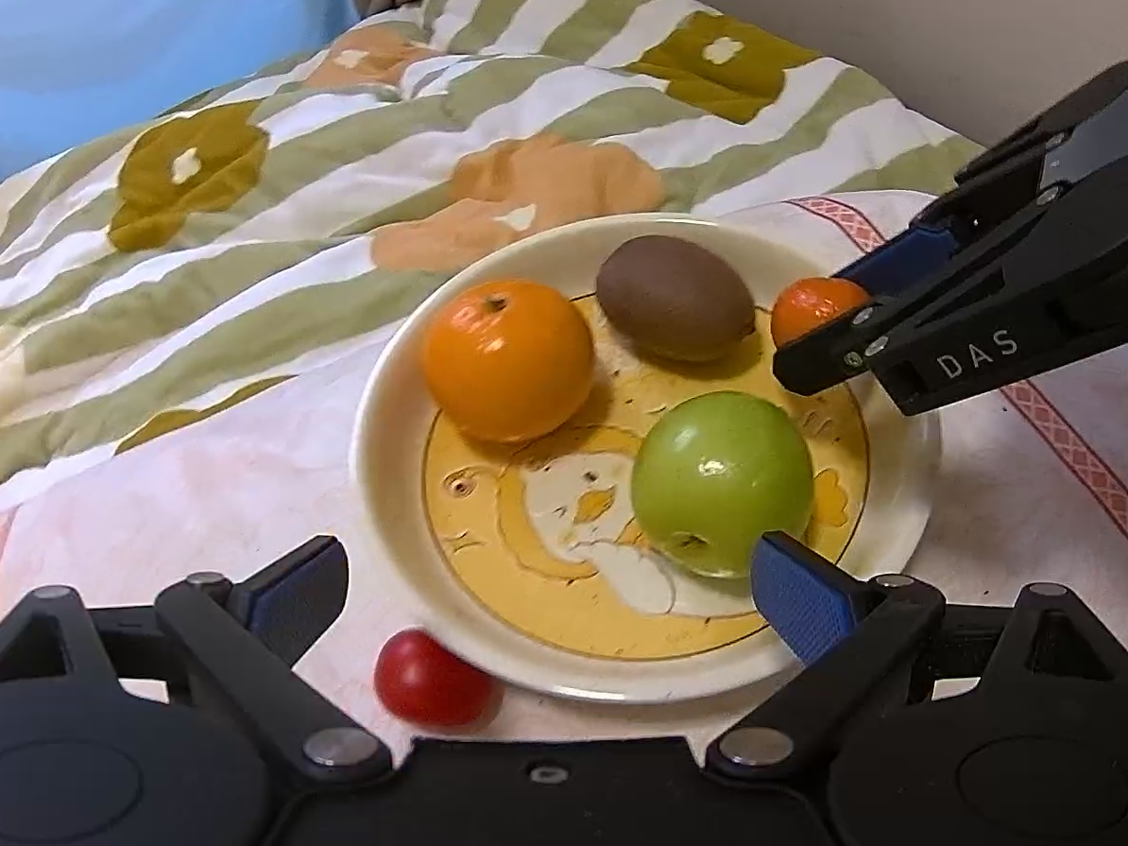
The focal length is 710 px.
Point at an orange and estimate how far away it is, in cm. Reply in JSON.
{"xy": [505, 357], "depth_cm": 23.6}
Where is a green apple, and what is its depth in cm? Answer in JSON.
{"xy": [721, 469], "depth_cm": 18.9}
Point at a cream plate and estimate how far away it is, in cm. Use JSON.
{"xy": [396, 430], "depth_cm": 25.4}
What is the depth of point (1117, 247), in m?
0.099
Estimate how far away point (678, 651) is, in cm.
19.9
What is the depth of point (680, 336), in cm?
25.6
